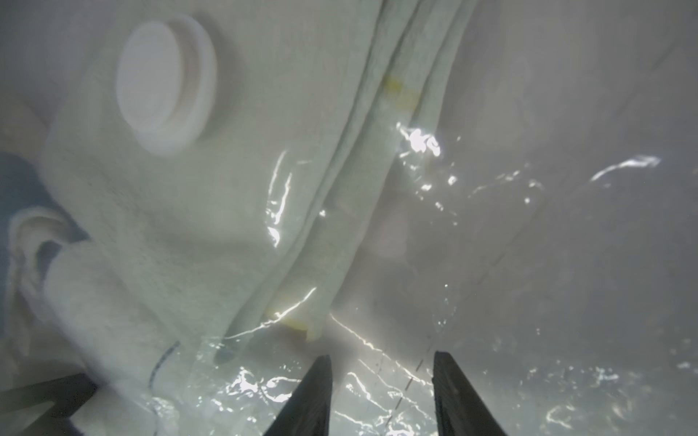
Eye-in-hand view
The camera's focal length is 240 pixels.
From where the picture was taken, point (408, 375) is about 0.110 m away.
Seen from the camera, point (284, 152) lies at a depth of 0.093 m.
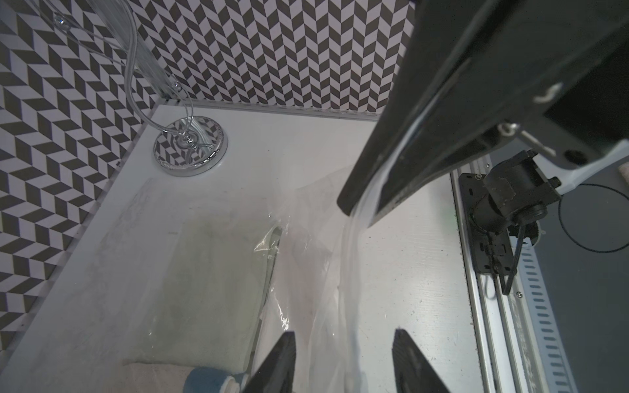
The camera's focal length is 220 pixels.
From where the picture was taken, point (535, 354) is about 0.318 m away.
Seen from the camera, point (409, 253) lies at a depth of 0.388 m.
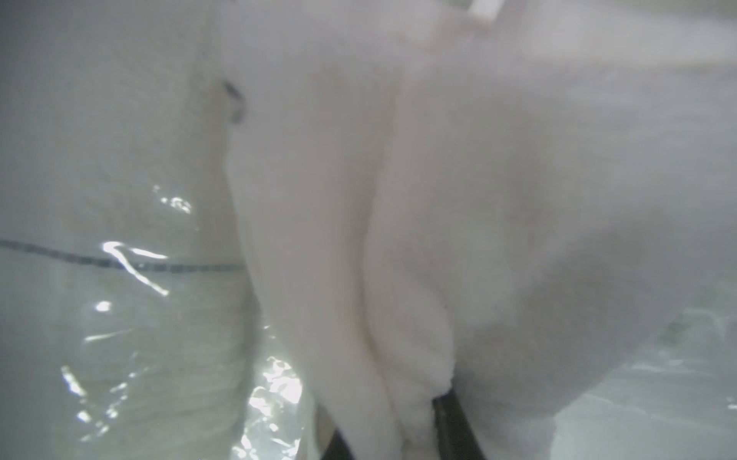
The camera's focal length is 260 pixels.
From where the picture was taken, point (119, 194) is about 0.085 m away.
Seen from the camera, point (213, 443) lies at a depth of 0.097 m.
